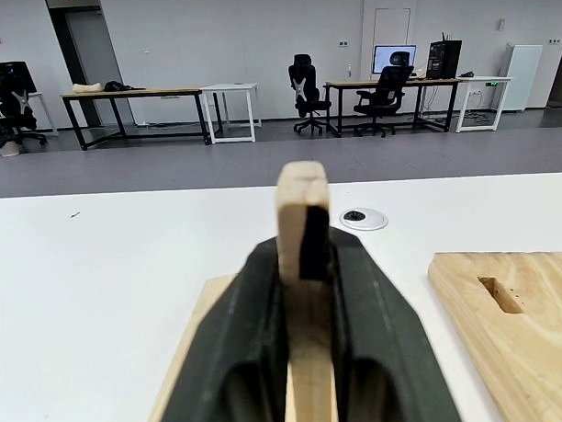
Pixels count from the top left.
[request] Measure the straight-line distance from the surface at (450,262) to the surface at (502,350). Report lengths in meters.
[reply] about 0.070 m
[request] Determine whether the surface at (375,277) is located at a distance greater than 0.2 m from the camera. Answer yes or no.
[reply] no
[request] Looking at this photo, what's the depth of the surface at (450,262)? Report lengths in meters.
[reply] about 0.189 m
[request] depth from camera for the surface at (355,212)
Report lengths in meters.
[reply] about 0.323 m
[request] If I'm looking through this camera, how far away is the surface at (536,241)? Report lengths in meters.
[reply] about 0.259 m
